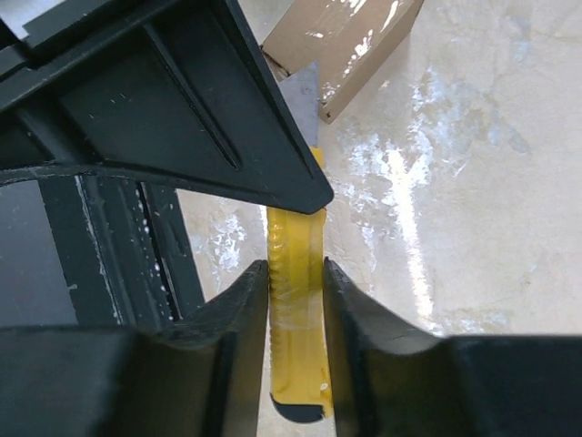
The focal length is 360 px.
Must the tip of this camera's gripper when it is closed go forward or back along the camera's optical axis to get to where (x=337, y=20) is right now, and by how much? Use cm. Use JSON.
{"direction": "forward", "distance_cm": 8.3}

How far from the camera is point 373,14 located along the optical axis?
229mm

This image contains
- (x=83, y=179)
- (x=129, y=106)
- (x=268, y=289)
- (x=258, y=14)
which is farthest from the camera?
(x=83, y=179)

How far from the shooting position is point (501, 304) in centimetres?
33.8

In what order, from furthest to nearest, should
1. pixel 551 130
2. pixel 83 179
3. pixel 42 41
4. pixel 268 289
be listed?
pixel 83 179 > pixel 551 130 > pixel 268 289 > pixel 42 41

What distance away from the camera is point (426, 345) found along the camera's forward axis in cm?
3.6

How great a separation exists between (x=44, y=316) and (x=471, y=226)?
471 millimetres

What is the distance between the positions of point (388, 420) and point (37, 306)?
1.560ft

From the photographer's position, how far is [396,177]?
33.8 centimetres

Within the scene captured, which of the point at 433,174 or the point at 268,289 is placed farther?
the point at 433,174

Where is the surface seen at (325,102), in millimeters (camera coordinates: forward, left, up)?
(239, -18, 81)

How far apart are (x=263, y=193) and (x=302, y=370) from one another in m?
0.08

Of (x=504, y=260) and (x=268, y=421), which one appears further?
(x=268, y=421)

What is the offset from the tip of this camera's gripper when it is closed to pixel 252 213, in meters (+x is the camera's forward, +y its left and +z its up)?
(0.214, 0.045, 0.029)

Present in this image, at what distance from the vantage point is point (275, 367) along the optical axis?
0.16m

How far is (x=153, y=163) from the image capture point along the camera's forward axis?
10.9cm

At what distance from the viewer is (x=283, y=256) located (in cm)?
14.1

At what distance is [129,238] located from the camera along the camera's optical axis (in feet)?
1.25

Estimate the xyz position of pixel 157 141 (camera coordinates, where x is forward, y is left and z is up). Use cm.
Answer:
(10.7, 4.2, 2.5)

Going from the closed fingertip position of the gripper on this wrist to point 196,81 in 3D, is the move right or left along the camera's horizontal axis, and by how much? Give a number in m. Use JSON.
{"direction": "left", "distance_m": 0.029}

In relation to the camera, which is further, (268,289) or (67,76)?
(268,289)

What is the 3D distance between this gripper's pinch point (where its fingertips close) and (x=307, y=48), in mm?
161

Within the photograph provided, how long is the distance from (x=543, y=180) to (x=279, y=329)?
296mm

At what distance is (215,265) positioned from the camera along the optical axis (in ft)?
1.24

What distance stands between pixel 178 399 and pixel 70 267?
1.376ft

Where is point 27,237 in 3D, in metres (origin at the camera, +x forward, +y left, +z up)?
(0.396, 0.303, -0.015)

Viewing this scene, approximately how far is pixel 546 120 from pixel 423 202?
12.7 cm
